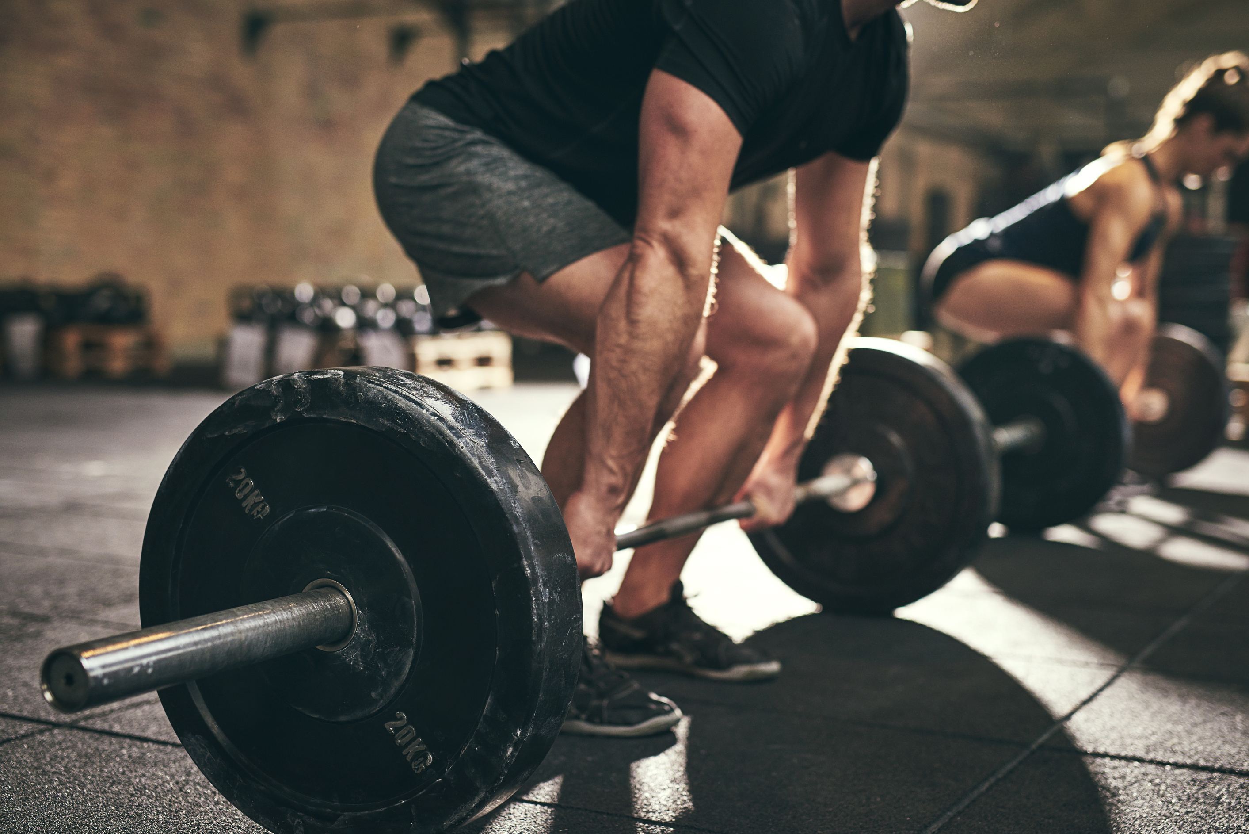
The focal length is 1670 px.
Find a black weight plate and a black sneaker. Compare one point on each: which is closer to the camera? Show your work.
Black weight plate: pixel (908, 485), depth ≈ 271.4 cm
Black sneaker: pixel (679, 644), depth ≈ 241.4 cm
Compare the depths: 241.4 < 271.4
Closer: black sneaker
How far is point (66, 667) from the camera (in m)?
1.58
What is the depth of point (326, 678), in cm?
178.3
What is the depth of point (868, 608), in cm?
273.7
